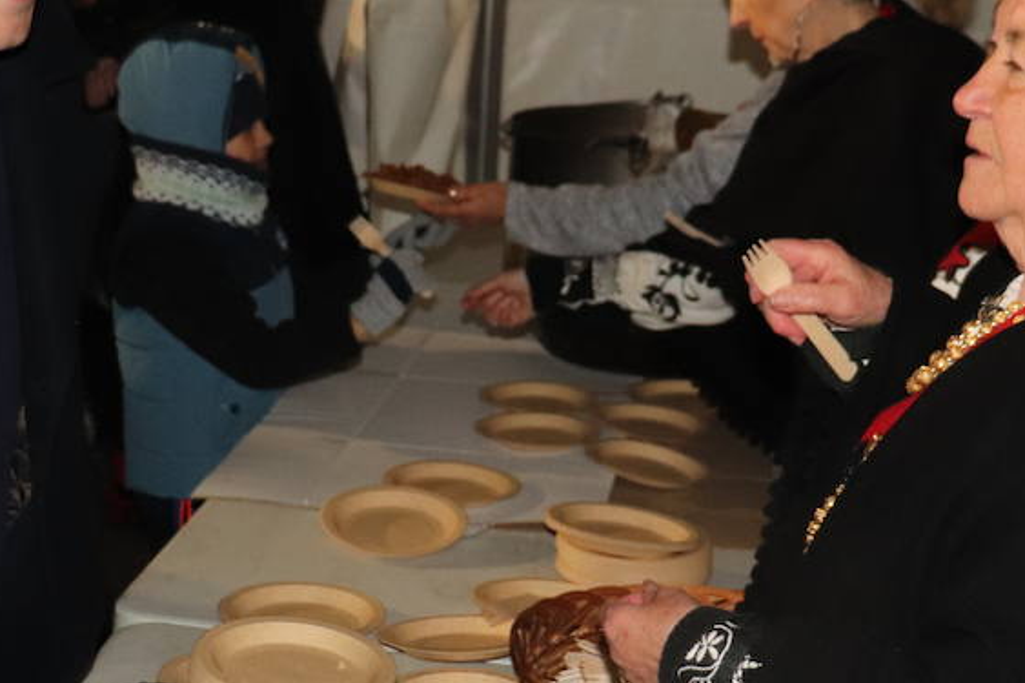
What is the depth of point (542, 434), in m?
3.041
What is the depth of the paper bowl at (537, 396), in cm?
323.4
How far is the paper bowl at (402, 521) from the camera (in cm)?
255.7
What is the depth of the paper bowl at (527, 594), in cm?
228.6
